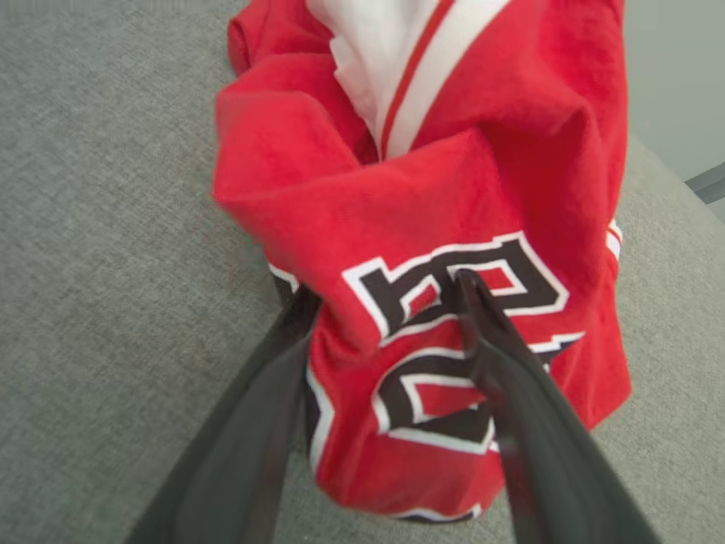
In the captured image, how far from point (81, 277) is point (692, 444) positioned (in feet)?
0.91

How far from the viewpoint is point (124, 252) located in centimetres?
11.4

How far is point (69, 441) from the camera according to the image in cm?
9.8

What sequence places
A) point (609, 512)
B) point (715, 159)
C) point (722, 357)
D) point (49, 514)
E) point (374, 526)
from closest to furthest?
point (609, 512)
point (49, 514)
point (374, 526)
point (722, 357)
point (715, 159)

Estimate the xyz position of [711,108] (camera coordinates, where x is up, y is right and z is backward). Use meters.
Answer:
(0.207, 0.440, -0.421)

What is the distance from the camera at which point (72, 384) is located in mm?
101

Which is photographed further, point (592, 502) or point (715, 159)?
point (715, 159)

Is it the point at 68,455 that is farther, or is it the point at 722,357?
the point at 722,357

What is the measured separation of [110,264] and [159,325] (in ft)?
0.08

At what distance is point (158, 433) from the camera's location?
0.11 meters

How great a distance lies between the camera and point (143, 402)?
4.20 inches

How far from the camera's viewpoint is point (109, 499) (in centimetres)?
9.8

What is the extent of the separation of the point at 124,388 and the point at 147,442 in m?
0.02

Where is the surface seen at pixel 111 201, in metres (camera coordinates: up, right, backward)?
(0.022, -0.078, -0.116)

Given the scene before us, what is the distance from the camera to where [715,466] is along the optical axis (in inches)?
7.14

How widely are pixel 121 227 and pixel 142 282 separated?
1.8 centimetres

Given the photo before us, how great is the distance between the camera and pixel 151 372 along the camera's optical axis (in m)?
0.11

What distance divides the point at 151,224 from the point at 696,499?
0.880 ft

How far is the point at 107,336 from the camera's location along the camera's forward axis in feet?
0.35

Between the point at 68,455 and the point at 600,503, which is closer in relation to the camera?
the point at 600,503

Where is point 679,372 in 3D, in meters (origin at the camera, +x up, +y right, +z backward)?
(-0.057, 0.178, -0.195)

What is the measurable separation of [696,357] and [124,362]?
0.940ft

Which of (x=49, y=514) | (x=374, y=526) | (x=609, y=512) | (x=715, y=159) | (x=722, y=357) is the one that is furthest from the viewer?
(x=715, y=159)
